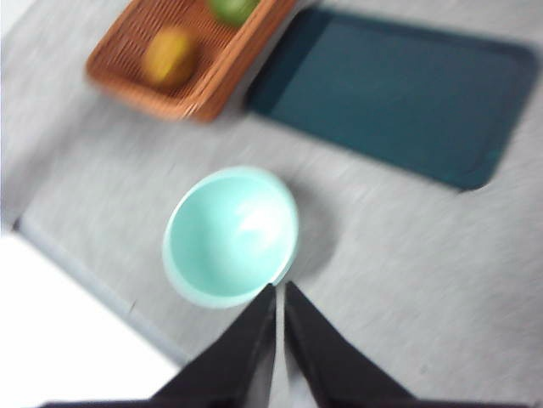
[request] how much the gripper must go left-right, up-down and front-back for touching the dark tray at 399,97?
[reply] right: 12.1 centimeters, up: 3.2 centimeters and forward: 29.2 centimeters
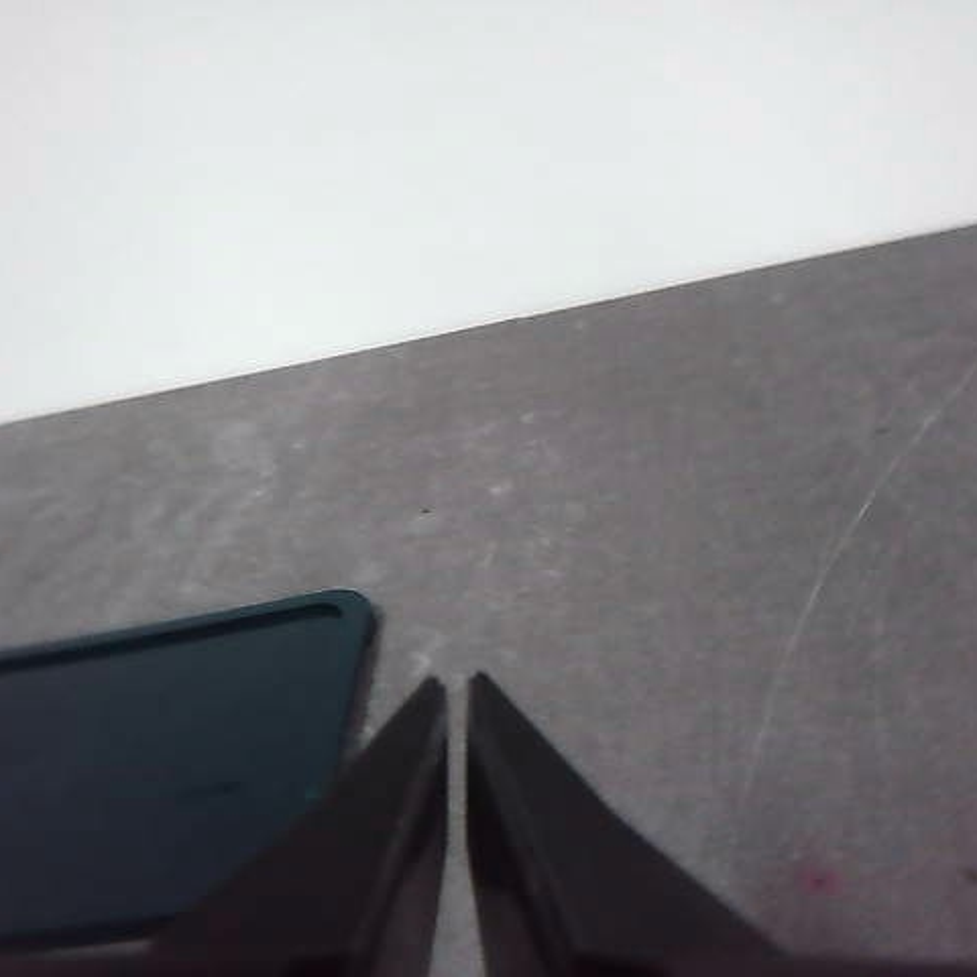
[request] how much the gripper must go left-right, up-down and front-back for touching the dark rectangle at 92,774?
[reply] left: 13.7 centimeters, down: 15.7 centimeters and forward: 18.4 centimeters
